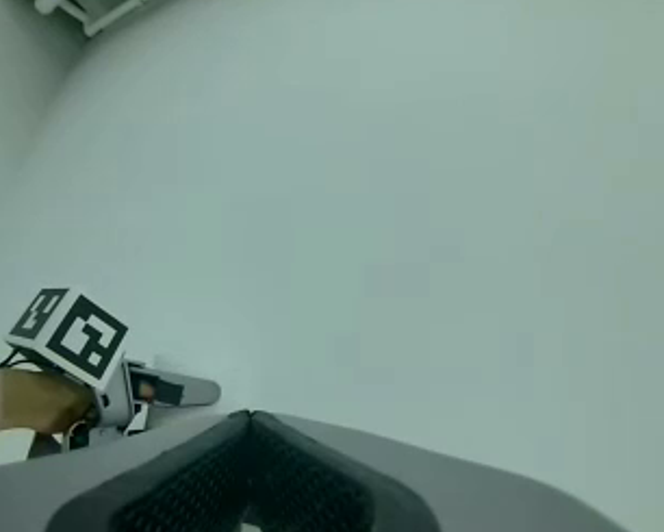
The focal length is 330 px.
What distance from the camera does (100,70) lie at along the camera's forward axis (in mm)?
920

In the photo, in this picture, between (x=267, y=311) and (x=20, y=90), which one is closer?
(x=267, y=311)

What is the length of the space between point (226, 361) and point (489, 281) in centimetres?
34.2

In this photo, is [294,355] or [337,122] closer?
[294,355]

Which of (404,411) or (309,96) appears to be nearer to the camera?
(404,411)

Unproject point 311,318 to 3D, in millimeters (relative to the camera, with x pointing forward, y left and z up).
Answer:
(412, 25, -66)

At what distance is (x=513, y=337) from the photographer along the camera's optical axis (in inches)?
13.90

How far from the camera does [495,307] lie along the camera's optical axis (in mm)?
369

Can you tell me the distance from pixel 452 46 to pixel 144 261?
68.6 cm

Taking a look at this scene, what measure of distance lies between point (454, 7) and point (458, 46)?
14.4 centimetres

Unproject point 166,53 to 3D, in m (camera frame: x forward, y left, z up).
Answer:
(0.800, 0.475, 0.654)

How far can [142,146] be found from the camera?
65.3 cm

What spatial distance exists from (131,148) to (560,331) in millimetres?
873

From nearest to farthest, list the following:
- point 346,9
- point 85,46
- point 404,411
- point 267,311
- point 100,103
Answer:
point 404,411 < point 267,311 < point 346,9 < point 100,103 < point 85,46

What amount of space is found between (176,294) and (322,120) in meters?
0.380

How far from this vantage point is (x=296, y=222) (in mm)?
473

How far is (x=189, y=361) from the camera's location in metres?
0.425

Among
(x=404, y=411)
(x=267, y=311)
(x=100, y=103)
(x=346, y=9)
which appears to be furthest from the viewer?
(x=100, y=103)

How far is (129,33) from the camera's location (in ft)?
3.193

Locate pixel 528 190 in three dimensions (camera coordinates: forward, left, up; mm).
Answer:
(412, -260, 96)

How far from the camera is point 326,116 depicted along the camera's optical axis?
21.24 inches

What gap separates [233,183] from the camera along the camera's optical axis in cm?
53.3

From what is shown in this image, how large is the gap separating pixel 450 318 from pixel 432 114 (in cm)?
31.5
